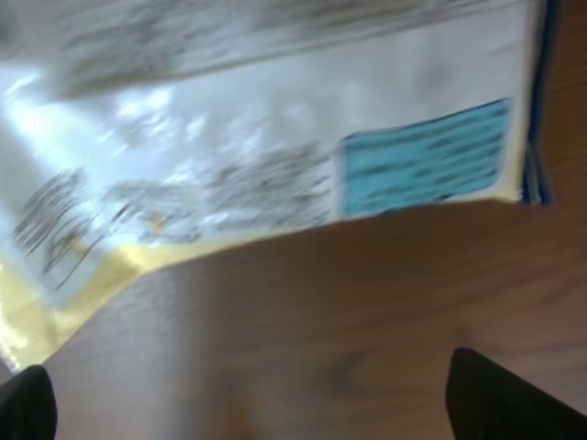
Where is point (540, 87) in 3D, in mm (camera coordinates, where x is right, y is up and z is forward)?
(105, 57, 218)

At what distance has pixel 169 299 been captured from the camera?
0.695ft

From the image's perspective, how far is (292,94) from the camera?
18.5 cm

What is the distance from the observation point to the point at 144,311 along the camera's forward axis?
0.21 meters

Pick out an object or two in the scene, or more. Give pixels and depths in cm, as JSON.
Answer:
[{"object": "packet", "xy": [214, 124], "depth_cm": 18.0}]

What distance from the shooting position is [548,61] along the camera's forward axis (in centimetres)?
21.3

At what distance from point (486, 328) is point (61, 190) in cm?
23.9

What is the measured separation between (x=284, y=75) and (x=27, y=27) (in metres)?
0.09

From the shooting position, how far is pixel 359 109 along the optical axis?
0.20m

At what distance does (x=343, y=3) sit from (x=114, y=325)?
6.48 inches

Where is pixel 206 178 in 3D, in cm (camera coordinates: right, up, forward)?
(-3.5, 1.6, 18.8)

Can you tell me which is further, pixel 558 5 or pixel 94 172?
pixel 558 5

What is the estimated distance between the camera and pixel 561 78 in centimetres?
21.9

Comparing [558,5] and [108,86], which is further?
[558,5]

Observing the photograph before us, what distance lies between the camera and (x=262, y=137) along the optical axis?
188 millimetres

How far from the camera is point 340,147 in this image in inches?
7.94

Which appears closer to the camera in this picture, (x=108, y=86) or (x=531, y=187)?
(x=108, y=86)

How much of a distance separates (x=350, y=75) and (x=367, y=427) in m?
0.22
